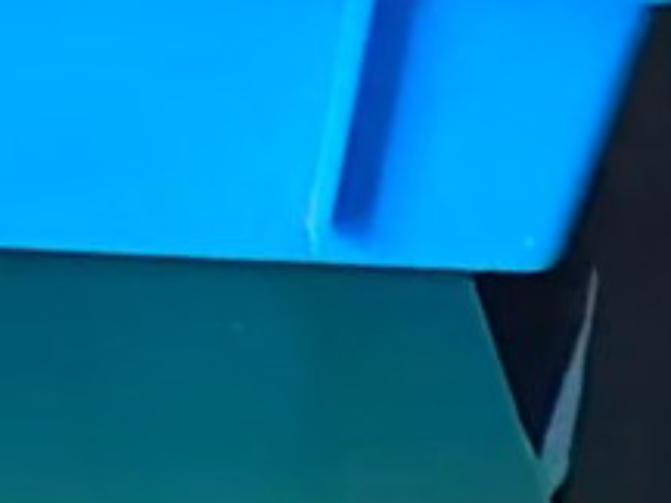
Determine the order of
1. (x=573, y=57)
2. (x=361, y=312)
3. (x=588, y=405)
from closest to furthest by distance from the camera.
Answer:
(x=573, y=57)
(x=361, y=312)
(x=588, y=405)

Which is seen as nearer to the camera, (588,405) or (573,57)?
(573,57)

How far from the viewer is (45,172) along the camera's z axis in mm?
393

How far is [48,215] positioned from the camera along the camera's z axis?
0.403 meters

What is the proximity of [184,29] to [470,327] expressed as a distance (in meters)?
0.104

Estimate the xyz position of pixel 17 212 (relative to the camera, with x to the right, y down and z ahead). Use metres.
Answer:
(-0.069, -0.008, 0.402)

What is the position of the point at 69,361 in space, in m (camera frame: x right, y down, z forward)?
(-0.057, 0.023, 0.394)

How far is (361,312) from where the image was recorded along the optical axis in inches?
16.52

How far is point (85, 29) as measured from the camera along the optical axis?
0.364 metres

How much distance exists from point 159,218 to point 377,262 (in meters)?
0.051

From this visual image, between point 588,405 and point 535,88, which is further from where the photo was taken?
point 588,405

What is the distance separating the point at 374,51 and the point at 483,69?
0.023 metres

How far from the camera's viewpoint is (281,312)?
0.413 m

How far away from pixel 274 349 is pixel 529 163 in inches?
2.69

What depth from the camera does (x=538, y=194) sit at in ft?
1.353

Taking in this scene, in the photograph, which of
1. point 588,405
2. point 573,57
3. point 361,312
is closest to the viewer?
point 573,57

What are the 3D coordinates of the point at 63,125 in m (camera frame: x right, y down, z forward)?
(-0.056, -0.026, 0.384)

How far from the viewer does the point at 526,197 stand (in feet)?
1.351

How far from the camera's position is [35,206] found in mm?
401

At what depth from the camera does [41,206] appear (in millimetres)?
401

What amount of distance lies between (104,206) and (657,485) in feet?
1.318

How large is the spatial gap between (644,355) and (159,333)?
31.9 cm
